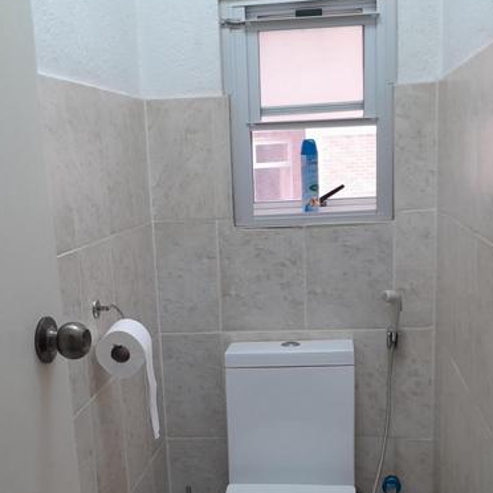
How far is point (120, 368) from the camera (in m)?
1.70
